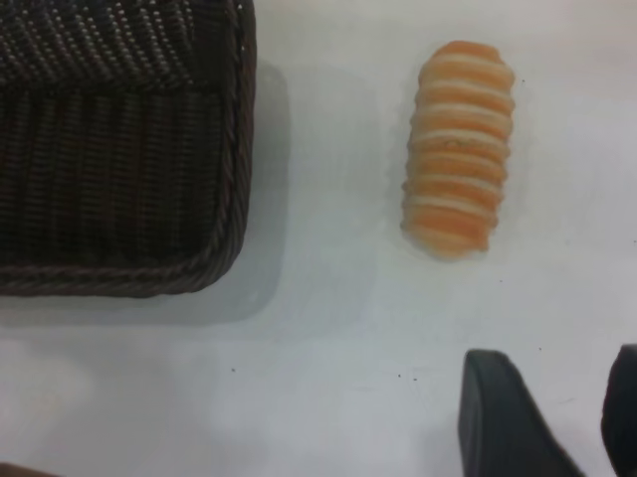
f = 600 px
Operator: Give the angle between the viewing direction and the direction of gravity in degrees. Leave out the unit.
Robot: 19
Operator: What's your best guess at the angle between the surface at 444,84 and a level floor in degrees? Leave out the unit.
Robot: 15
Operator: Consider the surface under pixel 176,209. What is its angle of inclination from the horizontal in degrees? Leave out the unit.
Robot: 2
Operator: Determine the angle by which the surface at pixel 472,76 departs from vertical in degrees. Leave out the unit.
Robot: 80
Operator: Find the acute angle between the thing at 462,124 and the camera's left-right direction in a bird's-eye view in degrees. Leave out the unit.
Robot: 80
